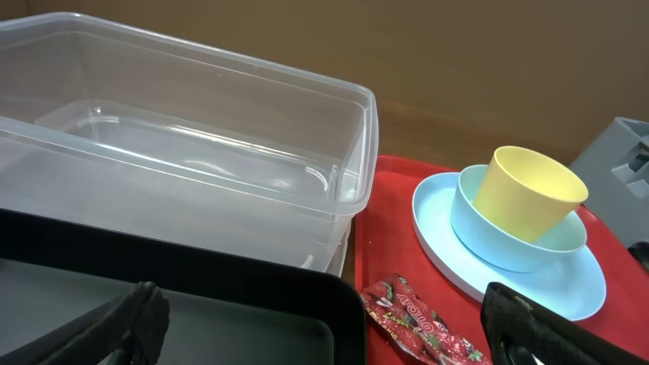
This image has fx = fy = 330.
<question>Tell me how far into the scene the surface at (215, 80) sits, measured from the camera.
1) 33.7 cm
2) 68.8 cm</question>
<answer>1) 33.7 cm</answer>
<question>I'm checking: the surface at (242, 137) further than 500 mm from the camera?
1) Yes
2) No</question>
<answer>2) No</answer>
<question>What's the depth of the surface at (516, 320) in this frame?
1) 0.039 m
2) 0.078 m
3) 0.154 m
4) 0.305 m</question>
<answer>2) 0.078 m</answer>
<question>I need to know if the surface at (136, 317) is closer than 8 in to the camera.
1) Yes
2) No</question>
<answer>1) Yes</answer>
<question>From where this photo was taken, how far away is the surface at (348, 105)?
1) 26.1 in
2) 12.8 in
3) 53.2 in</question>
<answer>2) 12.8 in</answer>
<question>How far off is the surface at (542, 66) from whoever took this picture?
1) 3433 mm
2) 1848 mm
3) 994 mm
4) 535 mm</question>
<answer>4) 535 mm</answer>
